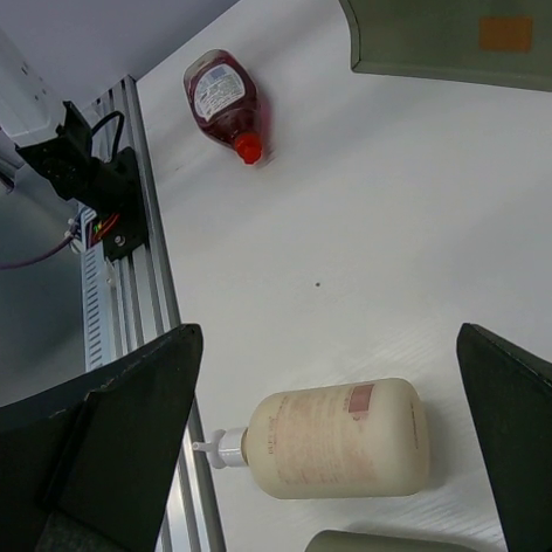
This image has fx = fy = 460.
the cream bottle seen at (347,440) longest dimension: 174mm.
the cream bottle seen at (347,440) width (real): 72mm.
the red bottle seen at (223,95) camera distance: 568mm.
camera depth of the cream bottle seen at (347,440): 288mm.
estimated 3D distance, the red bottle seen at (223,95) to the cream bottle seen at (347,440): 456mm.
